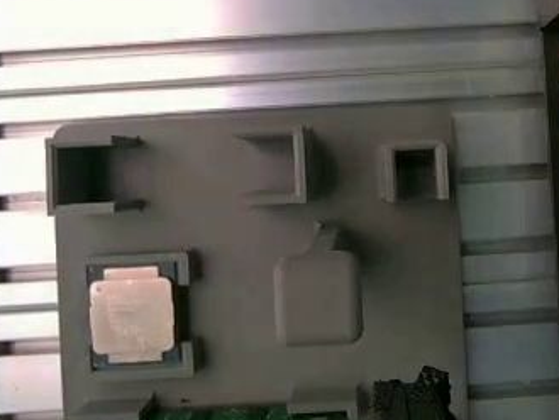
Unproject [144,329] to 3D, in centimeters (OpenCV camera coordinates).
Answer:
(-6.8, 6.1, 36.7)

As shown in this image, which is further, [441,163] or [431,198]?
[431,198]

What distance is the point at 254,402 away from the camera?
14.90 inches

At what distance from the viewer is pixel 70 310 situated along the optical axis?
1.267 ft

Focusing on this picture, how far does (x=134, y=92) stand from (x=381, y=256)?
0.164 m

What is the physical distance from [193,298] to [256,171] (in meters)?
0.077

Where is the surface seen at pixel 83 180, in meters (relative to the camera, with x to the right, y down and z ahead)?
(-0.102, -0.016, 0.370)

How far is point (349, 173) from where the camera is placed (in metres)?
0.366

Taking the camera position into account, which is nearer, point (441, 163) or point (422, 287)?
point (441, 163)

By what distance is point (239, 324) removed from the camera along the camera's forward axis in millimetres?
377

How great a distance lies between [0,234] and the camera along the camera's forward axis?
1.301ft

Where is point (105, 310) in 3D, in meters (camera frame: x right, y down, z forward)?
(-0.089, 0.051, 0.368)

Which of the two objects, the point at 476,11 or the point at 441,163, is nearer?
the point at 441,163

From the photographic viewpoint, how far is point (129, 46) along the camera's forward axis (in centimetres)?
38.0

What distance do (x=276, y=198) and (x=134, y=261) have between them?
0.291 feet

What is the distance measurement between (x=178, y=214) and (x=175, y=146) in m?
0.037

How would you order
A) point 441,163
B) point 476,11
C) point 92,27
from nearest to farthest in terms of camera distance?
point 441,163, point 476,11, point 92,27

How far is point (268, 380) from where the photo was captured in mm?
377

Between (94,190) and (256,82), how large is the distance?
10.6cm

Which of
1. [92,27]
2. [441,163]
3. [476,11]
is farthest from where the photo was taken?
[92,27]

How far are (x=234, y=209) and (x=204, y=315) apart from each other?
0.197 feet

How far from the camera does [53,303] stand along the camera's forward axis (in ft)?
1.297

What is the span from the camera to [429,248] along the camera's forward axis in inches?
14.30
